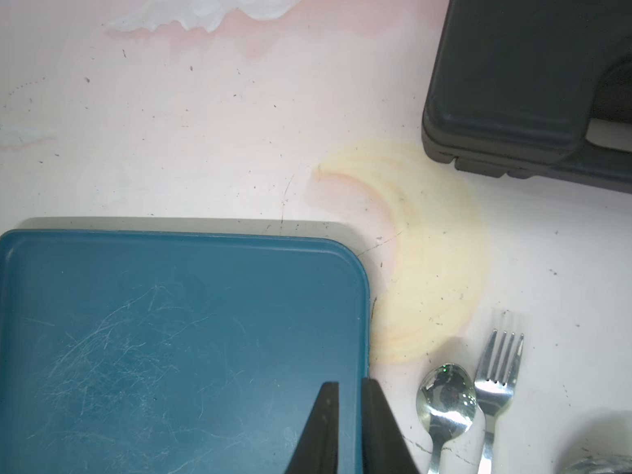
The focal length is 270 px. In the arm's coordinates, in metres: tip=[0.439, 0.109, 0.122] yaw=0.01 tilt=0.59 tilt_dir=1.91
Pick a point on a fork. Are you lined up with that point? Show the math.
Fork: pixel (495, 379)
Where the gripper would land: (378, 330)
Gap right in the image ≈ 0.076 m
Gap up in the image ≈ -0.025 m
Image right, in the arm's axes = (cos(yaw), sin(yaw)) = (cos(0.01), sin(0.01)) = (1.000, 0.010)
Image up, in the arm's axes = (-sin(yaw), cos(yaw)) = (-0.010, 1.000)
Move = gap right × image right + gap up × image up = 0.076 × (1.000, 0.010) + (-0.025) × (-0.010, 1.000) = (0.076, -0.024) m
New position = tip + move = (0.439, 0.109) + (0.076, -0.024) = (0.515, 0.085) m
Length of the move = √(0.076² + (-0.024)²) = 0.080 m
Lined up (within 0.02 m)? 0.080 ≥ 0.02, so no
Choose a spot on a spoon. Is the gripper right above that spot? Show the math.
Spoon: pixel (617, 471)
Where the gripper would land: (378, 330)
Gap right in the image ≈ 0.129 m
Gap up in the image ≈ -0.058 m
Image right, in the arm's axes = (cos(yaw), sin(yaw)) = (cos(0.01), sin(0.01)) = (1.000, 0.010)
Image up, in the arm's axes = (-sin(yaw), cos(yaw)) = (-0.010, 1.000)
Move = gap right × image right + gap up × image up = 0.129 × (1.000, 0.010) + (-0.058) × (-0.010, 1.000) = (0.130, -0.057) m
New position = tip + move = (0.439, 0.109) + (0.130, -0.057) = (0.569, 0.052) m
Length of the move = √(0.130² + (-0.057)²) = 0.142 m
Lined up (within 0.02 m)? 0.142 ≥ 0.02, so no
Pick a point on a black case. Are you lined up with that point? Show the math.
Black case: pixel (539, 65)
Where the gripper would land: (378, 330)
Gap right in the image ≈ 0.080 m
Gap up in the image ≈ 0.127 m
Image right, in the arm's axes = (cos(yaw), sin(yaw)) = (cos(0.01), sin(0.01)) = (1.000, 0.010)
Image up, in the arm's axes = (-sin(yaw), cos(yaw)) = (-0.010, 1.000)
Move = gap right × image right + gap up × image up = 0.080 × (1.000, 0.010) + 0.127 × (-0.010, 1.000) = (0.079, 0.128) m
New position = tip + move = (0.439, 0.109) + (0.079, 0.128) = (0.518, 0.237) m
Length of the move = √(0.079² + 0.128²) = 0.150 m
Lined up (within 0.02 m)? 0.150 ≥ 0.02, so no
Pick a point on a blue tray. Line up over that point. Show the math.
Blue tray: pixel (164, 347)
Where the gripper would land: (378, 330)
Gap right in the image ≈ -0.180 m
Gap up in the image ≈ -0.022 m
Image right, in the arm's axes = (cos(yaw), sin(yaw)) = (cos(0.01), sin(0.01)) = (1.000, 0.010)
Image up, in the arm's axes = (-sin(yaw), cos(yaw)) = (-0.010, 1.000)
Move = gap right × image right + gap up × image up = -0.180 × (1.000, 0.010) + (-0.022) × (-0.010, 1.000) = (-0.180, -0.024) m
New position = tip + move = (0.439, 0.109) + (-0.180, -0.024) = (0.259, 0.085) m
Length of the move = √((-0.180)² + (-0.024)²) = 0.182 m
Lined up before moving (within 0.02 m)? 0.182 ≥ 0.02, so no
